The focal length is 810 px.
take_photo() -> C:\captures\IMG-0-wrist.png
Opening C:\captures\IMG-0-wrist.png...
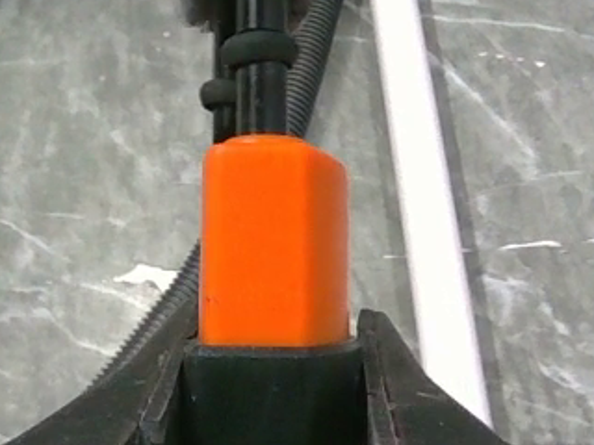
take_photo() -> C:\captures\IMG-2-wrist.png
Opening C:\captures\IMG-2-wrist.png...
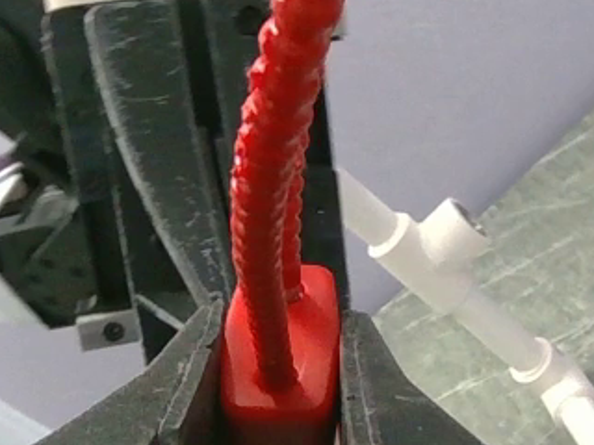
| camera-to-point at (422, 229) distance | 0.49 m. |
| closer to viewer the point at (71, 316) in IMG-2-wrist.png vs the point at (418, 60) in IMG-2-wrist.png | The point at (71, 316) in IMG-2-wrist.png. |
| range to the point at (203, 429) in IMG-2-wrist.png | 0.09 m. |
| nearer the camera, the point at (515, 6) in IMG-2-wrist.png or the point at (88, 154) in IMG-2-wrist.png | The point at (88, 154) in IMG-2-wrist.png. |
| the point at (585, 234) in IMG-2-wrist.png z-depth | 0.65 m. |
